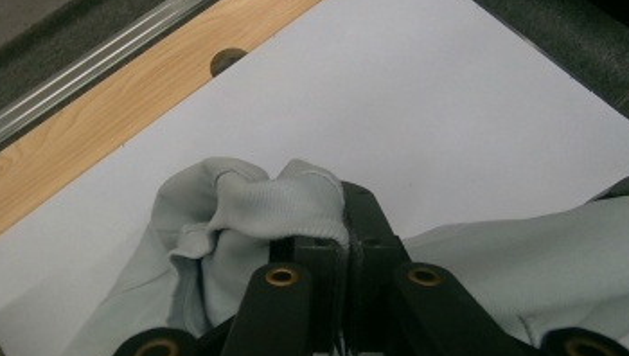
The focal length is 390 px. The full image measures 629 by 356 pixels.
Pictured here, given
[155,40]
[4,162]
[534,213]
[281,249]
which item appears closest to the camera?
[281,249]

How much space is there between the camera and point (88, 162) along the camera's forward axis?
39.9cm

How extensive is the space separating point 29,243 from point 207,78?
0.246m

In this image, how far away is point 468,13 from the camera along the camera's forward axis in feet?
1.477

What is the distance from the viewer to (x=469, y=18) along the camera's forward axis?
0.448 meters

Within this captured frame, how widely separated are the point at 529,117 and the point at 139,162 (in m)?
0.393

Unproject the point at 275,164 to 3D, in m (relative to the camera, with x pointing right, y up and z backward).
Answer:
(-0.038, 0.013, -0.381)

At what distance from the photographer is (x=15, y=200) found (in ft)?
1.252

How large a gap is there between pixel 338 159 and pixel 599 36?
1192mm

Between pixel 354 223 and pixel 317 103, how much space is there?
32.6 cm

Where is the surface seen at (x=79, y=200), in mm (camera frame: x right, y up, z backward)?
(-228, -22, -363)

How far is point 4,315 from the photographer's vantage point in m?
0.324

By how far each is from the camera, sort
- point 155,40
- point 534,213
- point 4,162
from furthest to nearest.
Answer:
point 155,40, point 4,162, point 534,213

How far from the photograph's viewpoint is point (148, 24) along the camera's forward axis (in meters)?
1.170

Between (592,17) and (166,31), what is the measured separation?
127.1 cm

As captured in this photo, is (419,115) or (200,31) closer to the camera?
(419,115)

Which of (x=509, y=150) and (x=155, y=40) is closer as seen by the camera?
(x=509, y=150)

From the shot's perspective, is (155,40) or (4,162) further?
(155,40)

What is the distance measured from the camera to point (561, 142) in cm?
39.7

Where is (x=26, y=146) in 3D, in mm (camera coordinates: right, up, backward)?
(-314, 35, -403)

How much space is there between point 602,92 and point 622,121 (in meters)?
0.880

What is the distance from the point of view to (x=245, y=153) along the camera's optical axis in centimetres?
38.3

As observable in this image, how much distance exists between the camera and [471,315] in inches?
2.48
